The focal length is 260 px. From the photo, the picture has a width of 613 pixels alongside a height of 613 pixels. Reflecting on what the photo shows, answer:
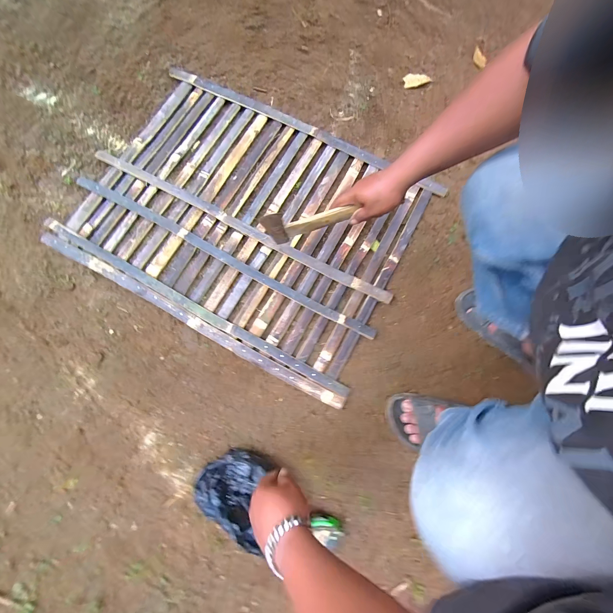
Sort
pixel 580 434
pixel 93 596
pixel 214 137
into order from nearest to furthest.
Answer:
1. pixel 580 434
2. pixel 93 596
3. pixel 214 137

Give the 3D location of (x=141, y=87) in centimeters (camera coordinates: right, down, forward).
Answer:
(-52.8, -69.8, 84.4)

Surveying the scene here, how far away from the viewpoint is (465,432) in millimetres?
267

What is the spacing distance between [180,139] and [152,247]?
351 millimetres

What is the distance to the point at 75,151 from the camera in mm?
797

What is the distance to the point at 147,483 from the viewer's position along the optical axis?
595mm

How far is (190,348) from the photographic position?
2.145ft

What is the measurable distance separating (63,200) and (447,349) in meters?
1.118

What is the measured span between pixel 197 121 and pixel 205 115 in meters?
0.029

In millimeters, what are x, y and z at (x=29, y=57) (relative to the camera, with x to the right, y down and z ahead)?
(-927, -834, 885)

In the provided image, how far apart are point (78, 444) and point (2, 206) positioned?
734 millimetres

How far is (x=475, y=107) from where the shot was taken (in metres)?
0.323

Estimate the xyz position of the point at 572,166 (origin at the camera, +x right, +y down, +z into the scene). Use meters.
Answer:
(0.312, -0.163, 0.309)

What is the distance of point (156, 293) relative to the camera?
0.667 meters

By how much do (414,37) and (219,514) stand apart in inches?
55.06

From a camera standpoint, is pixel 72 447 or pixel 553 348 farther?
pixel 72 447

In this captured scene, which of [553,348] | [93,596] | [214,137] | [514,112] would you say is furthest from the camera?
[214,137]

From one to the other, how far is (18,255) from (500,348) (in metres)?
1.275

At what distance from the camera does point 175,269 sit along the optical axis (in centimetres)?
69.3

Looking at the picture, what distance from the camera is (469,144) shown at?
0.362 meters

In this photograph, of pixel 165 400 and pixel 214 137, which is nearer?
pixel 165 400

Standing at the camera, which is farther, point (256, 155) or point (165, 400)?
point (256, 155)

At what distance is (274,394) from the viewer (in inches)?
24.85
